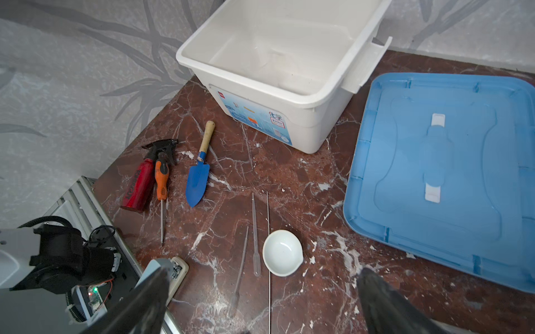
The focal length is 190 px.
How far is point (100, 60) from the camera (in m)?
0.50
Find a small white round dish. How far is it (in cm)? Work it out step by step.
Location: (283, 249)
Endpoints: (267, 267), (297, 238)
Size in pixels = √((297 − 267)² + (267 − 238)²) = 42 px
Real size ≈ 6.6 cm
Distance from the camera = focal length × real size / size in pixels = 190 × 6.6 / 42 = 29.9 cm
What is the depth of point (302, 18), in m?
0.38
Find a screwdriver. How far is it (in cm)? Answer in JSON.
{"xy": [162, 166], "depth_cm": 46.5}
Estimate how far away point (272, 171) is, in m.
0.41
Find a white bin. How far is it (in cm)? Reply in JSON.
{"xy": [283, 58], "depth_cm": 48.7}
